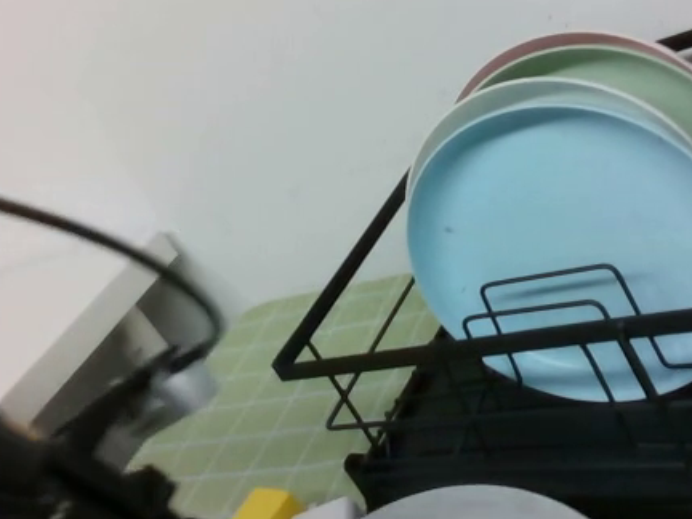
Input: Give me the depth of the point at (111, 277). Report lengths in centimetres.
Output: The distance from the camera to the point at (111, 277) is 100.5 centimetres.
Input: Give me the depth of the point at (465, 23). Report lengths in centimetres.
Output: The distance from the camera to the point at (465, 23) is 72.8 centimetres.
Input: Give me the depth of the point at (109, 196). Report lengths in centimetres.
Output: The distance from the camera to the point at (109, 196) is 102.9 centimetres.
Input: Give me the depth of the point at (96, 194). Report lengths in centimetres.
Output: The distance from the camera to the point at (96, 194) is 103.6 centimetres.
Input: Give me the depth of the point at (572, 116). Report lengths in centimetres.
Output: The distance from the camera to the point at (572, 116) is 49.0 centimetres.
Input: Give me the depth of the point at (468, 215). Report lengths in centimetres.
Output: The distance from the camera to the point at (468, 215) is 55.5 centimetres.
